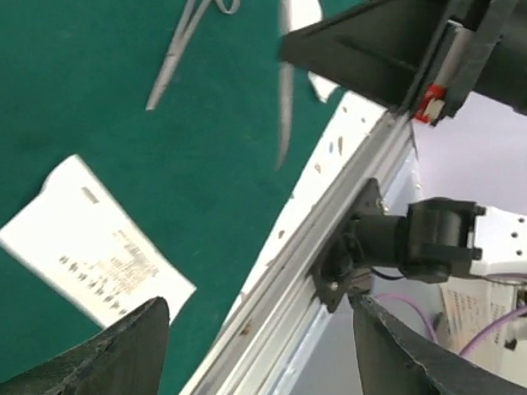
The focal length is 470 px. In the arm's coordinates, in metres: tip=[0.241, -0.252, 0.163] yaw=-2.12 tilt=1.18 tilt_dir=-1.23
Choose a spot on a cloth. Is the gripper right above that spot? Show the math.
Cloth: pixel (33, 36)
Where the gripper would land: (12, 265)
Error right in the picture ≈ 0.012 m
Error up in the picture ≈ 0.115 m
Picture right, in the arm's axes = (cos(yaw), sin(yaw)) = (cos(-2.12), sin(-2.12)) = (-0.522, -0.853)
Picture up, in the arm's axes = (-sin(yaw), cos(yaw)) = (0.853, -0.522)
Move = error right * picture right + error up * picture up = 0.012 * (-0.522, -0.853) + 0.115 * (0.853, -0.522) = (0.092, -0.070) m
New position = tip + move = (0.241, -0.252) + (0.092, -0.070) = (0.333, -0.322) m
Length of the move = sqrt(0.092^2 + (-0.070)^2) = 0.116 m
Lined up (within 0.02 m)? 0.116 >= 0.02, so no
